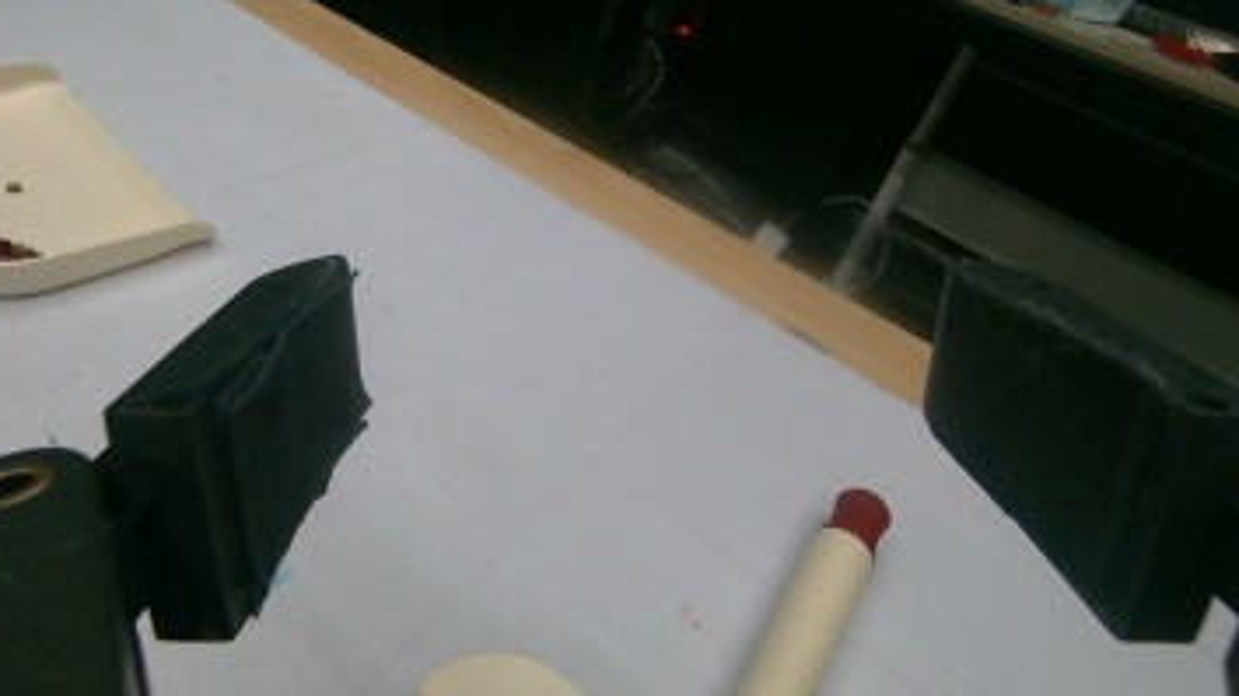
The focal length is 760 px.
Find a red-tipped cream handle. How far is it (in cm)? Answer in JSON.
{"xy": [817, 599], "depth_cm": 25.6}
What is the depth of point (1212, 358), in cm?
140.9
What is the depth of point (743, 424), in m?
0.346
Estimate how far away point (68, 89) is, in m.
0.424
